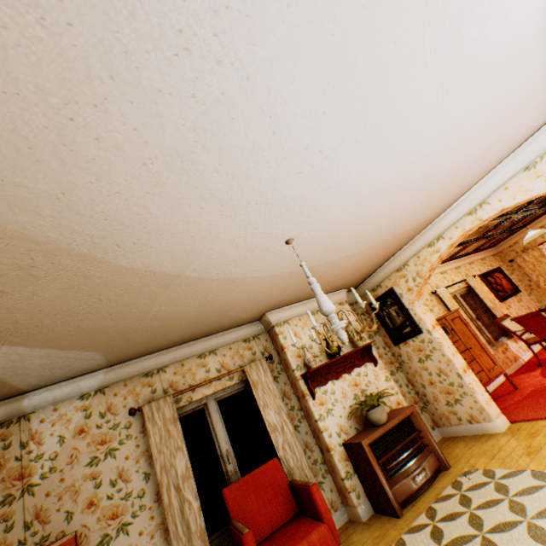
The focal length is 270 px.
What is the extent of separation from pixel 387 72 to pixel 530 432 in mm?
5053

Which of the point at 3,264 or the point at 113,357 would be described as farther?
the point at 113,357

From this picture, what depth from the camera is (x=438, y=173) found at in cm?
309

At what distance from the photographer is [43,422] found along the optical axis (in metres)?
3.42

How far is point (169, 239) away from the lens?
2117 mm

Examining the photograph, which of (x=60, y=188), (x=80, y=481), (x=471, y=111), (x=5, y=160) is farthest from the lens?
(x=80, y=481)

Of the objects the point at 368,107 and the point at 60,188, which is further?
the point at 368,107

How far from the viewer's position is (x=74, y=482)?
127 inches

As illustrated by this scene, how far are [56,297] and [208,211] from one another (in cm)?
138

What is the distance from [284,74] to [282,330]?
13.1 feet

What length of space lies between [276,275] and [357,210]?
1292 mm

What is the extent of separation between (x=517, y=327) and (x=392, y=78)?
7.64 metres

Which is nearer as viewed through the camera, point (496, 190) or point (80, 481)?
point (80, 481)

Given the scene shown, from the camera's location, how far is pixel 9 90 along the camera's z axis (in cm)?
103

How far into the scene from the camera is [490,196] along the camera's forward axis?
150 inches

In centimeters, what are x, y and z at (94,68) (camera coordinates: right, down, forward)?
(-70, -81, 108)

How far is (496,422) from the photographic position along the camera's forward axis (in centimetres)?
430

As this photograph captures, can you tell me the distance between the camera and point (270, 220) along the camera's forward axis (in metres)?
2.48

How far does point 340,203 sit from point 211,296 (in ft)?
6.02

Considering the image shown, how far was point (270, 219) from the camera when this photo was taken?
97.3 inches

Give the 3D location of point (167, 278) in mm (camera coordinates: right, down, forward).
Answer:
(-996, 52, 2580)

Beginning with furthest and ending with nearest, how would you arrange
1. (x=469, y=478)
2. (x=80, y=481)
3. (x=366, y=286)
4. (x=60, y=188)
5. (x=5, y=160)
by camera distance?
(x=366, y=286)
(x=469, y=478)
(x=80, y=481)
(x=60, y=188)
(x=5, y=160)

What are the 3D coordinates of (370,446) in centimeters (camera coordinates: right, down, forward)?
(137, 244, 383)
